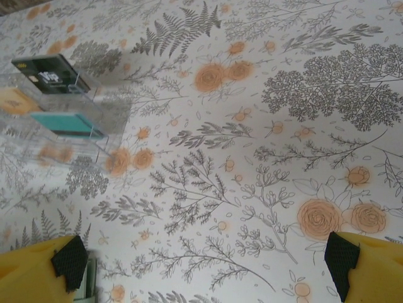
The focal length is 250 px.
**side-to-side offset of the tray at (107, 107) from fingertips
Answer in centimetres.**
Roughly 15.0 centimetres left.

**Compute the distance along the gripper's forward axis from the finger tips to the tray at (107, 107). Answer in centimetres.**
That'd be 31.2 centimetres.

